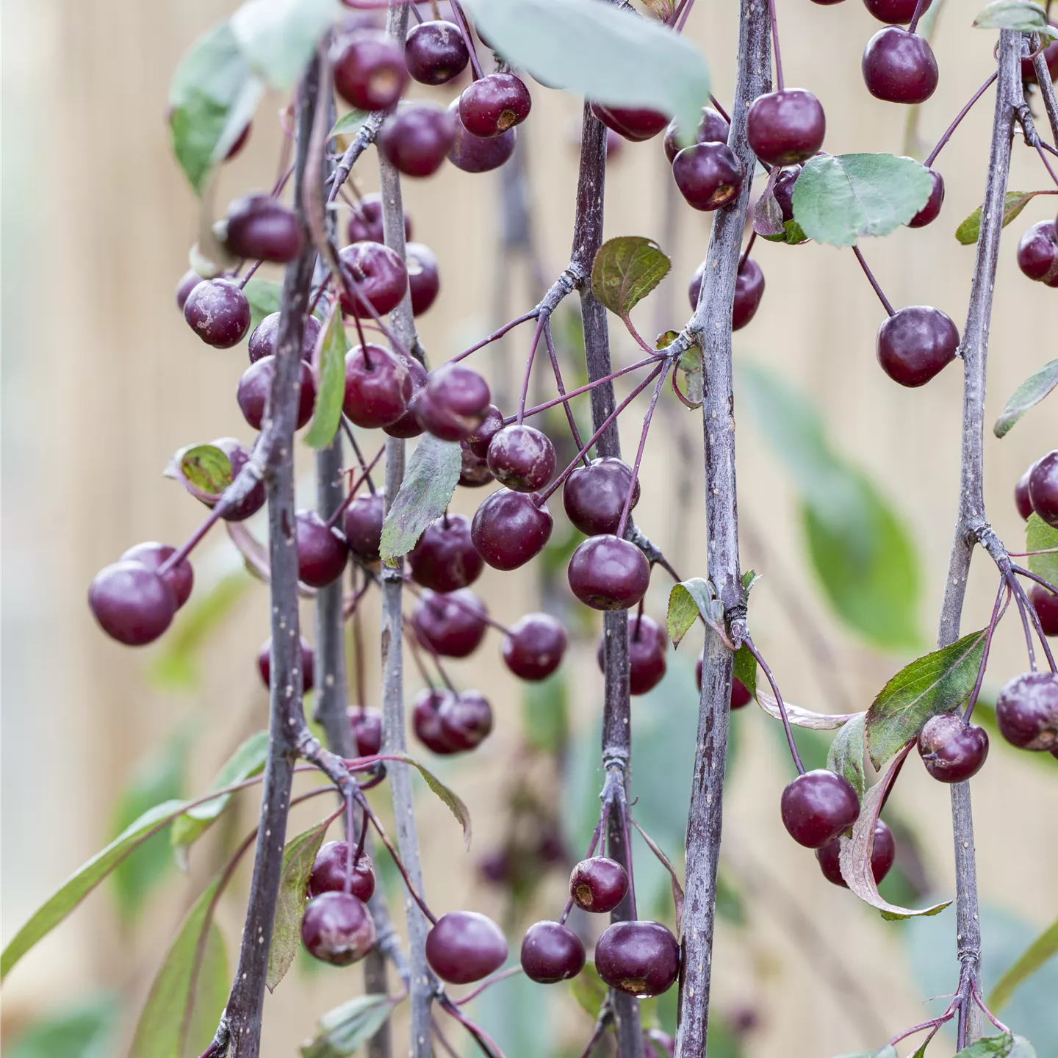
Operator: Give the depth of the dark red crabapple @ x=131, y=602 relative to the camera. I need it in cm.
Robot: 26.4
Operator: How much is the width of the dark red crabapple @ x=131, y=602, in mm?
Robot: 13
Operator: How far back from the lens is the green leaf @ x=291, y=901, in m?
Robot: 0.306
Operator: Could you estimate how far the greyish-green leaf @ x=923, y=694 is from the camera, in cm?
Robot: 29.9
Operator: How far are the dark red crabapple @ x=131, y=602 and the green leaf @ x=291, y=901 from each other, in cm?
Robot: 7.0
